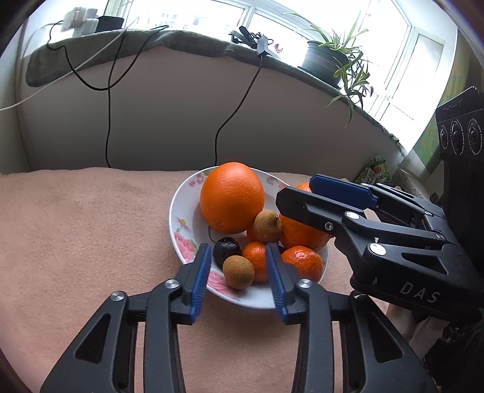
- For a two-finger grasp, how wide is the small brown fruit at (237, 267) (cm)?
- I'd say 2.3 cm.
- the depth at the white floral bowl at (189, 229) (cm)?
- The camera is 16.9 cm from the white floral bowl at (189, 229).
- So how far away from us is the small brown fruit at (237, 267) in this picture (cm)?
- Somewhere near 13.4 cm.
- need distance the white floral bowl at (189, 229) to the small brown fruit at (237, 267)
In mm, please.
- Approximately 62 mm.
